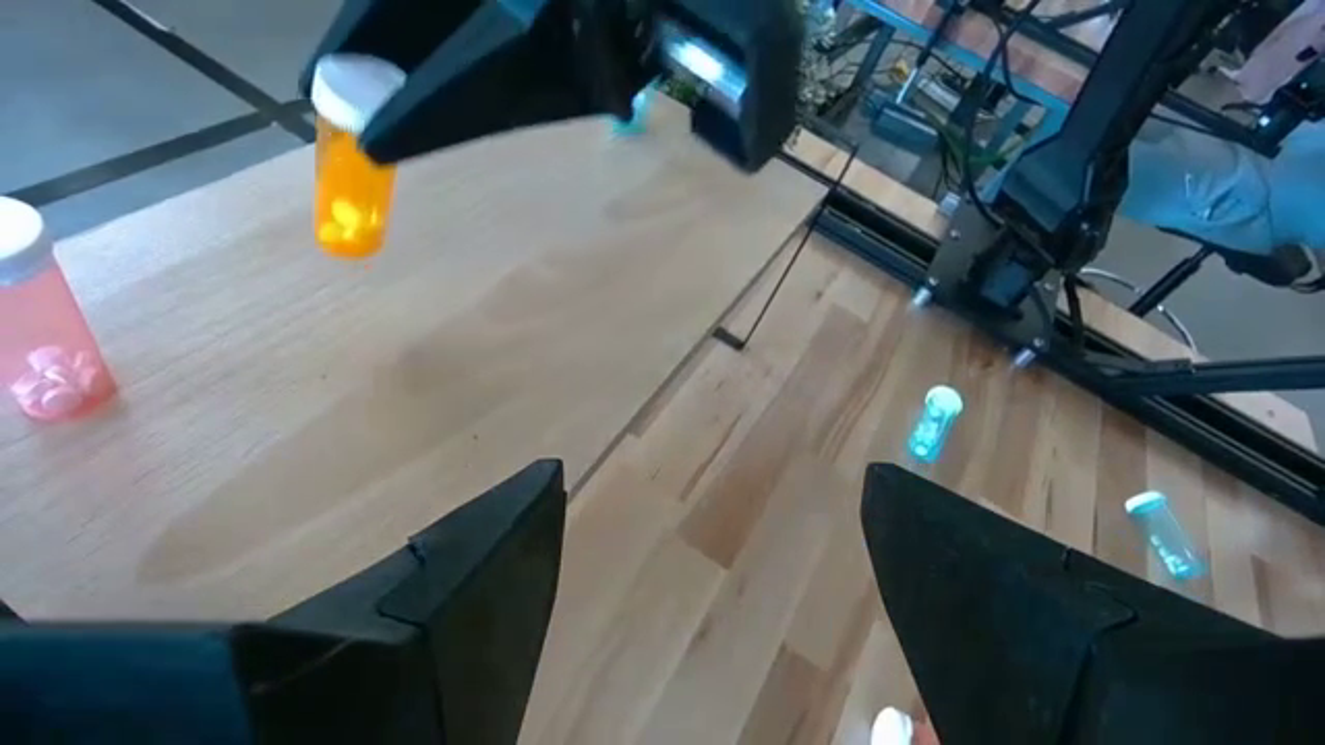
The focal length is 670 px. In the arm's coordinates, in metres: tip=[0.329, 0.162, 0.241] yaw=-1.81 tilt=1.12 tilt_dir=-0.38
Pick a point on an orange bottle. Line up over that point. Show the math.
Orange bottle: at (352, 197)
Spot straight below the gripper: (596, 706)
Gap right in the image ≈ -0.097 m
Gap up in the image ≈ 0.118 m
Image right, in the arm's axes = (cos(yaw), sin(yaw)) = (cos(-1.81), sin(-1.81)) = (-0.237, -0.972)
Image up, in the arm's axes = (-sin(yaw), cos(yaw)) = (0.972, -0.237)
Move = gap right × image right + gap up × image up = -0.097 × (-0.237, -0.972) + 0.118 × (0.972, -0.237) = (0.138, 0.066) m
Goal = tip + move = (0.329, 0.162) + (0.138, 0.066) = (0.467, 0.228) m
Length of the move = √(0.138² + 0.066²) = 0.153 m
Already lined up (within 0.02 m)? 0.153 ≥ 0.02, so no
